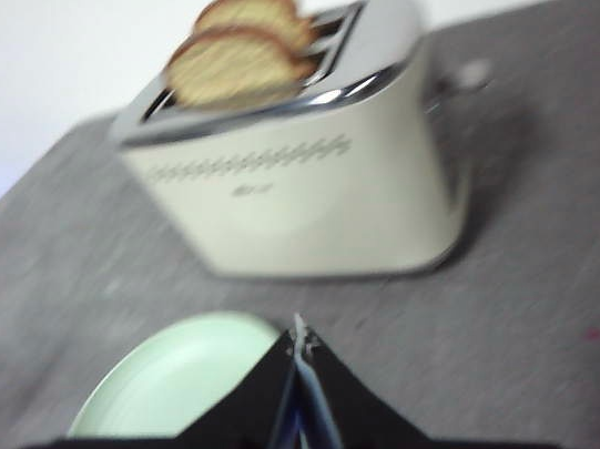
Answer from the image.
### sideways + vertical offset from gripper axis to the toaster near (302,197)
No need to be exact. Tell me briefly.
It's 3 millimeters right and 24 millimeters down.

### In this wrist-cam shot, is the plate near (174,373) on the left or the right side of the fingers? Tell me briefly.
Left, no doubt.

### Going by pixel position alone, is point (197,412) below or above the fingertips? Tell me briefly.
In the 2D image, point (197,412) is below the fingertips.

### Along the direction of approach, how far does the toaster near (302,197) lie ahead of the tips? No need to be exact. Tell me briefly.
Looks like 227 millimeters.

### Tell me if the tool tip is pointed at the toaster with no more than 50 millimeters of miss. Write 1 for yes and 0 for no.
1

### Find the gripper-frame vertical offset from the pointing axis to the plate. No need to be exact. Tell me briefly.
Jog 182 millimeters down.

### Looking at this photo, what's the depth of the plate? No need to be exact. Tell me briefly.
It's about 426 millimeters away.

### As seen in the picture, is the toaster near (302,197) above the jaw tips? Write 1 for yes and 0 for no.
1.

